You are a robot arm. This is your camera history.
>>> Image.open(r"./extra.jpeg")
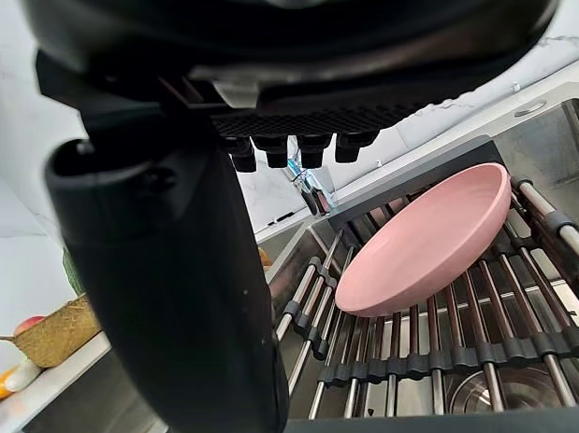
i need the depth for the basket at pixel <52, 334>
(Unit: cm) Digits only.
70.6
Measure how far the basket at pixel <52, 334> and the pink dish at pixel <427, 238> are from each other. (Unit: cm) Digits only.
88.5
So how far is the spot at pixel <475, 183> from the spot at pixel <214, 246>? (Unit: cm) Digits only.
29.0
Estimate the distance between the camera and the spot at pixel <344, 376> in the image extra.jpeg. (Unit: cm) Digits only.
23.9
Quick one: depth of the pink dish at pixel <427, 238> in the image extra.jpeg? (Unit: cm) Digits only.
30.0
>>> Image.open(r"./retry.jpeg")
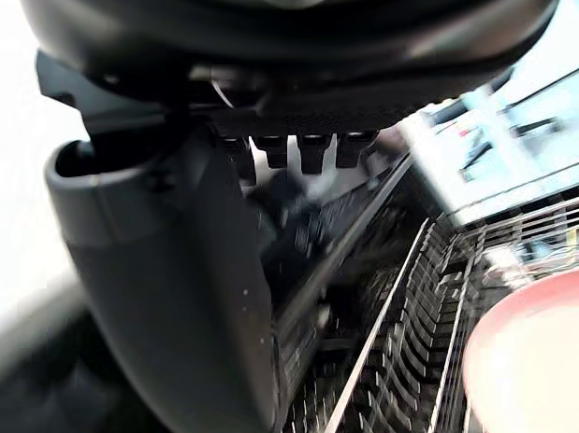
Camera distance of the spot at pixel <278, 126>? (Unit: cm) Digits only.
7.2
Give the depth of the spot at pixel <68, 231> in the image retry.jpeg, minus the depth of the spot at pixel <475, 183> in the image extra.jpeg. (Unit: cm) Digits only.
-21.7
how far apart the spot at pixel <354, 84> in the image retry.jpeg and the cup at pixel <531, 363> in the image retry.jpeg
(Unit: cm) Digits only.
34.2
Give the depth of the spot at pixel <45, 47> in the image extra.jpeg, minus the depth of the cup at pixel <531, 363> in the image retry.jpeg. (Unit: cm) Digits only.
-21.7
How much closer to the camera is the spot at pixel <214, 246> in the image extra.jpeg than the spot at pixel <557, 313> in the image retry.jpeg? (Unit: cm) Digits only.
21.6
